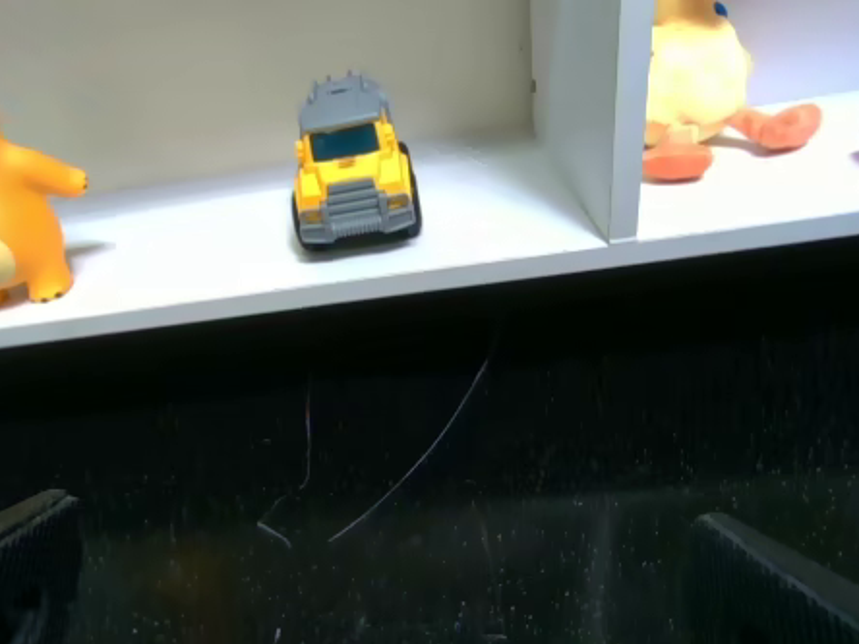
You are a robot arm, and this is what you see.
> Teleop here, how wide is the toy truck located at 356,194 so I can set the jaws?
5.5 cm
